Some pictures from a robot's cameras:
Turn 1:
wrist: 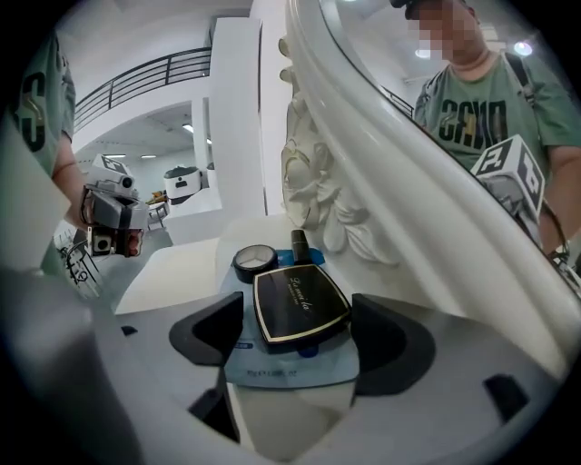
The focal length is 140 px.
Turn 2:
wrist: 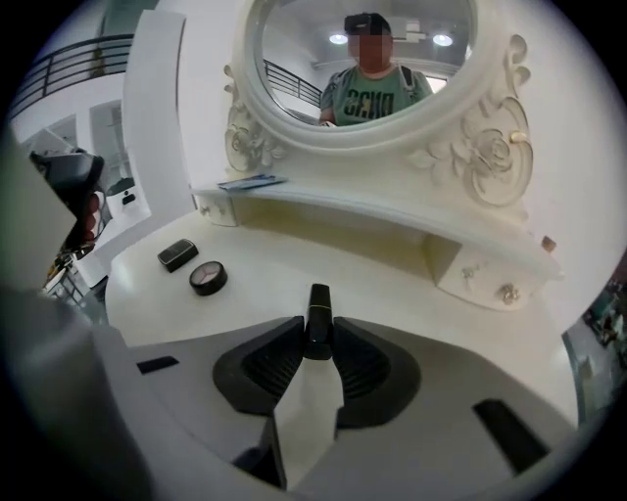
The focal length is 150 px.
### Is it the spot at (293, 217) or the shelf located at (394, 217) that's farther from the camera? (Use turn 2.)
The spot at (293, 217).

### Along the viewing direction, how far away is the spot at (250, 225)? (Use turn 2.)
About 12.6 in.

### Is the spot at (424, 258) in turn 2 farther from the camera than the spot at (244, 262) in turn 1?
Yes.

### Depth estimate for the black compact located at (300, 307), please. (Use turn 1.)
About 3.9 in.

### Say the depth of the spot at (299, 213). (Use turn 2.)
About 12.9 in.

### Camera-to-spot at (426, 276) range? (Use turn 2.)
About 7.2 in.

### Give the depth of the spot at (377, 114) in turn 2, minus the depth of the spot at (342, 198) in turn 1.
2.9 in.

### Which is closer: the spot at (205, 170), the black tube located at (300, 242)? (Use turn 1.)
The black tube located at (300, 242).

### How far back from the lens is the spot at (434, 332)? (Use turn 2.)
About 4.7 in.

